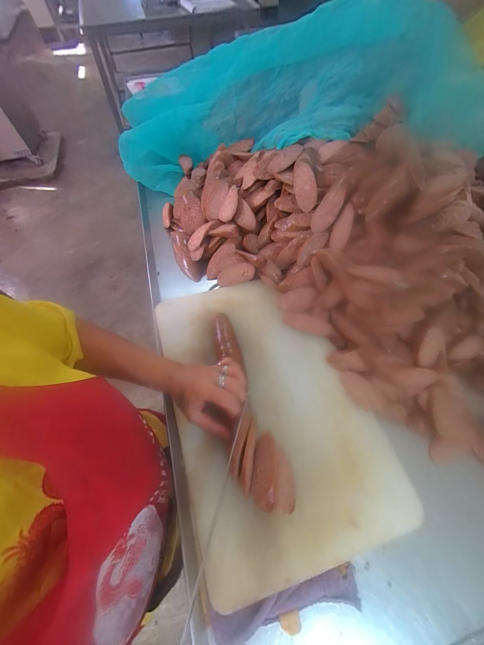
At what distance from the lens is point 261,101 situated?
582mm

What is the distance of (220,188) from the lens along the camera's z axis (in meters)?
0.508

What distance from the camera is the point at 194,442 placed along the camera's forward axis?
1.138ft

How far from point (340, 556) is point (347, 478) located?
87 mm

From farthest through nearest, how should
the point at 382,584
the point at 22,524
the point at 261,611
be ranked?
the point at 382,584, the point at 261,611, the point at 22,524

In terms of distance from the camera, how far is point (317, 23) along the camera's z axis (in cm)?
53.3

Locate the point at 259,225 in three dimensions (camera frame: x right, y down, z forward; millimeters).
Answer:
(32, -205, 509)

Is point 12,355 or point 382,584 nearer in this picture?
point 12,355

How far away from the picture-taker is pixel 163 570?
0.982ft

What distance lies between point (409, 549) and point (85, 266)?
1993 millimetres

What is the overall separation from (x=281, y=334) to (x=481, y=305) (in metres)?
0.350

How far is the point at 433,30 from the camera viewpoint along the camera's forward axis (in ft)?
1.606

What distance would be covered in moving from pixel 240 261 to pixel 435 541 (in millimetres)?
536

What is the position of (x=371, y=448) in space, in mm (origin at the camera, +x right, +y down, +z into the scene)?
(186, 185, 349)

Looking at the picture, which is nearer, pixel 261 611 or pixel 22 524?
pixel 22 524

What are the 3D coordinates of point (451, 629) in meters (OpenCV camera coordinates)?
(0.254, 0.376, 0.290)

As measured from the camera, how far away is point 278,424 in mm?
358

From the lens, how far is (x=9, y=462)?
5.47 inches

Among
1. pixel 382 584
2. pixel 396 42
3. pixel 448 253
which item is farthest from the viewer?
pixel 396 42

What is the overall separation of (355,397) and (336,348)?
88mm

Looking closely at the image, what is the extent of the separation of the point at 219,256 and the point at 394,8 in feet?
1.839

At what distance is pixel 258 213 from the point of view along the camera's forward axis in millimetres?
514

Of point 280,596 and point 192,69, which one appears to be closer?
point 280,596
